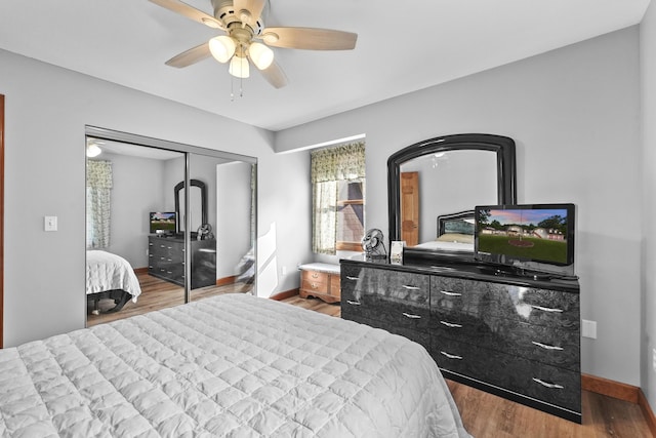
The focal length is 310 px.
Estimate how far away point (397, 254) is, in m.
2.924
